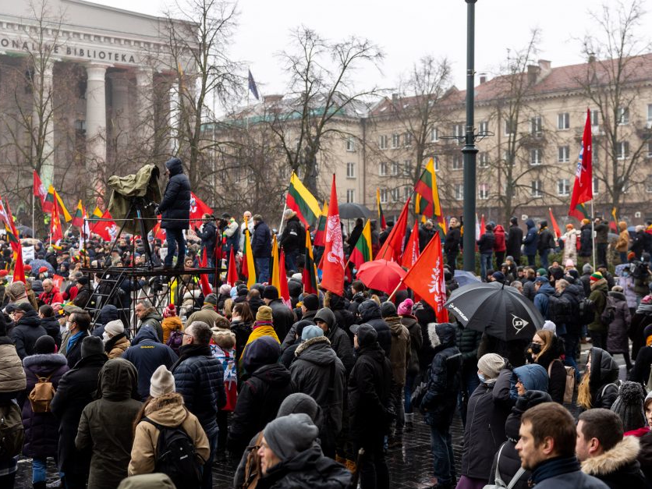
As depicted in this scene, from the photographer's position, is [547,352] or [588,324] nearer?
[547,352]

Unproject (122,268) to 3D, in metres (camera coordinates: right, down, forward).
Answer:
(-2.80, 0.33, 12.85)

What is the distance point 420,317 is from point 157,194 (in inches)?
157

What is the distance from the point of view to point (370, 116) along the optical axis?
2348 inches

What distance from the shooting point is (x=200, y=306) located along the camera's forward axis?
1606 cm

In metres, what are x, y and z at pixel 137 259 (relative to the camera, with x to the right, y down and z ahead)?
(-4.96, 0.39, 24.65)

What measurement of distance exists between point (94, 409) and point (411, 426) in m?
6.25

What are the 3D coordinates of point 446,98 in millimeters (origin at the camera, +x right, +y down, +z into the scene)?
(8109, -9814, 62784)

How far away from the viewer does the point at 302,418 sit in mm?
4950

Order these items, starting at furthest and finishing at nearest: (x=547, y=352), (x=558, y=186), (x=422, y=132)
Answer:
1. (x=558, y=186)
2. (x=422, y=132)
3. (x=547, y=352)

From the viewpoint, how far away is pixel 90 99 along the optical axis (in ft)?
209

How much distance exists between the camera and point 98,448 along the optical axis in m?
7.19

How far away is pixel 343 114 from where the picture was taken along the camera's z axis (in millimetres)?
41558

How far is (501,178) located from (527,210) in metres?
6.14

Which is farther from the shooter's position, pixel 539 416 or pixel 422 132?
pixel 422 132

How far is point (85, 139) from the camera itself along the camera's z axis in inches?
2076

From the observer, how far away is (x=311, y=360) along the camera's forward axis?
8290mm

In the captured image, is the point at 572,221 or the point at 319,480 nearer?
the point at 319,480

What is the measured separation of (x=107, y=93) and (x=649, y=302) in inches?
2373

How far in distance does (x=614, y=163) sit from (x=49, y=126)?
115 feet

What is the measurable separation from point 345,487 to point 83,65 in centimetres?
6360

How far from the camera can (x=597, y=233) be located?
998 inches

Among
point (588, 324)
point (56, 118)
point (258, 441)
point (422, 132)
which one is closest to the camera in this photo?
point (258, 441)
